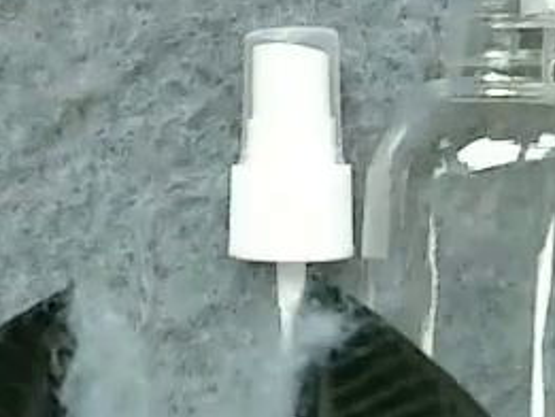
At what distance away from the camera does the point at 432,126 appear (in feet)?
0.643

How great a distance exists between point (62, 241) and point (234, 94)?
4.7 centimetres

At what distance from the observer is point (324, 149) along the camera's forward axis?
181mm

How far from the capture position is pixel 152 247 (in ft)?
0.646

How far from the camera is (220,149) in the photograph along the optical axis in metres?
0.196

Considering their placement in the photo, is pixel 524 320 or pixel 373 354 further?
pixel 524 320

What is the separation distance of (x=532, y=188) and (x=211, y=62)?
67 mm

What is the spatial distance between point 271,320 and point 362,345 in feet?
0.259

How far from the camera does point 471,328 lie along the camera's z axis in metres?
0.200

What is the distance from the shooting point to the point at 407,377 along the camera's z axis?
11.4cm

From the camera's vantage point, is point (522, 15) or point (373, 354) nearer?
point (373, 354)

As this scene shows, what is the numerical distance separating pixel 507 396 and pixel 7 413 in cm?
12.1

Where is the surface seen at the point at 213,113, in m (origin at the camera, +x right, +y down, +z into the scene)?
(-0.013, -0.019, 0.195)

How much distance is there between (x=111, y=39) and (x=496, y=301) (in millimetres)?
93

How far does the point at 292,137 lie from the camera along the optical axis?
0.589 ft

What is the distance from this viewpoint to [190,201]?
0.644 ft

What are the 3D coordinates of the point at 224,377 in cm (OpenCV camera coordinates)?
(-1.1, 3.5, 20.0)

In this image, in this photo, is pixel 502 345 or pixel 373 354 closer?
pixel 373 354

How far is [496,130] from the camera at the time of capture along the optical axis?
0.196 metres

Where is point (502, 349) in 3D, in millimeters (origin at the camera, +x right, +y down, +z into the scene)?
(44, 28, 200)

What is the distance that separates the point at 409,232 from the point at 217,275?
0.039m
